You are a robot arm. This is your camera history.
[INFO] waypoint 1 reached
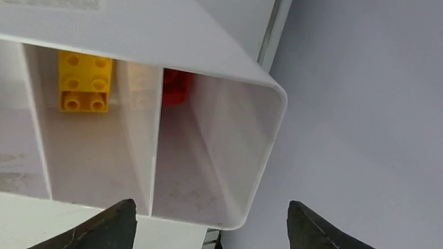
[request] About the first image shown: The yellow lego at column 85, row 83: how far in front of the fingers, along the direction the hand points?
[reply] 0.103 m from the fingertips.
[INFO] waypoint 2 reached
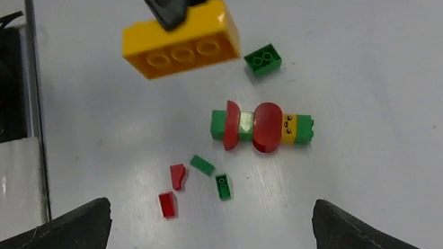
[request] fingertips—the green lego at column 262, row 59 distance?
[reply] About 0.410 m from the green lego at column 262, row 59.
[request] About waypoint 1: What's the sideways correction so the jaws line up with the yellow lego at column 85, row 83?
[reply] That's 0.084 m to the left.
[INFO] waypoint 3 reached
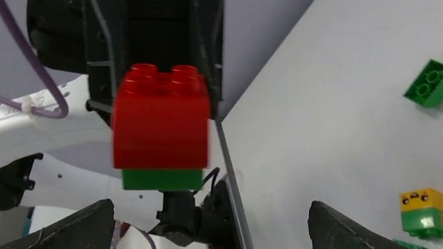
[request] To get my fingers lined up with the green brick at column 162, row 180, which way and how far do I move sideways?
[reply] It's 0.016 m to the left.
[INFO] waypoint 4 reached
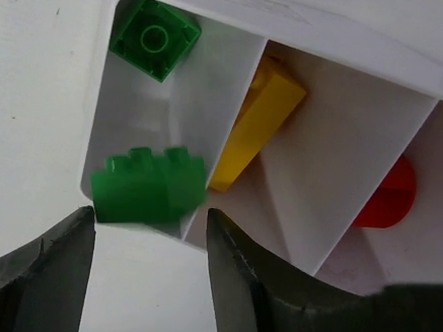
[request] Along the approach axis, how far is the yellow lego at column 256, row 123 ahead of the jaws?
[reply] Estimated 0.051 m.
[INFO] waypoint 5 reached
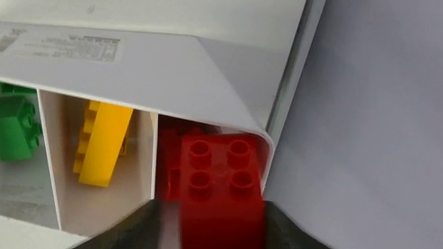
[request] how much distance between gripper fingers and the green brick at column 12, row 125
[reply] I'd put it at 0.149 m.
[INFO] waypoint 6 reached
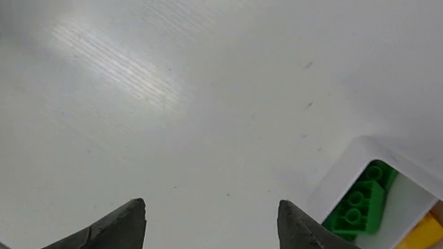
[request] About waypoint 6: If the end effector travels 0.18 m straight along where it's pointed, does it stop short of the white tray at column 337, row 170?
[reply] No.
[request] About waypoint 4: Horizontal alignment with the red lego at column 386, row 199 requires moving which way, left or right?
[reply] Confirmed: right.
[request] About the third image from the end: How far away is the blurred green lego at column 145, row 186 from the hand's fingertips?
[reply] The fingertips are 0.013 m from the blurred green lego at column 145, row 186.
